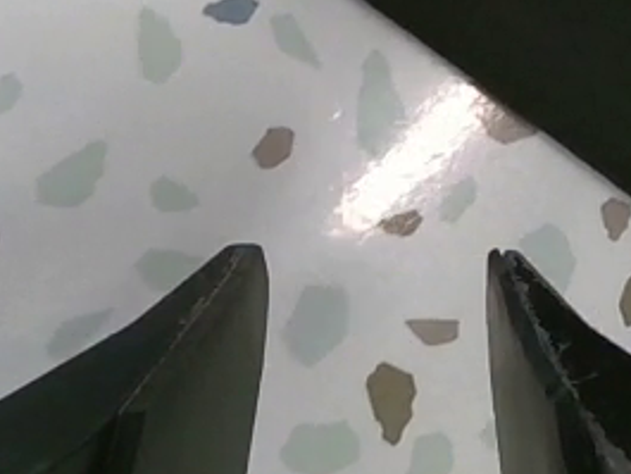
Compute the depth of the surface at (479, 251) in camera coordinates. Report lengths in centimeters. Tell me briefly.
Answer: From where the picture was taken, the surface at (479, 251) is about 22.4 cm away.
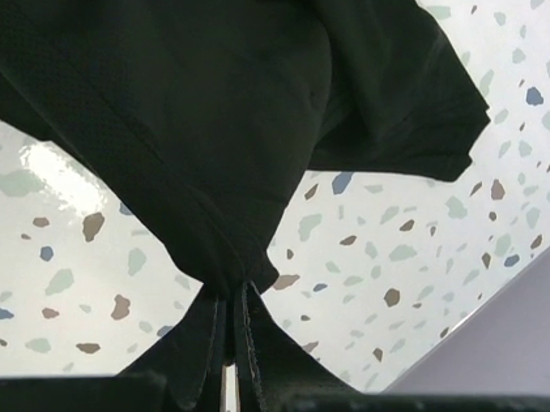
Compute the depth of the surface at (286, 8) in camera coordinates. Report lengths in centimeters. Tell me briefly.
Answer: From where the picture was taken, the surface at (286, 8) is about 26.8 cm away.
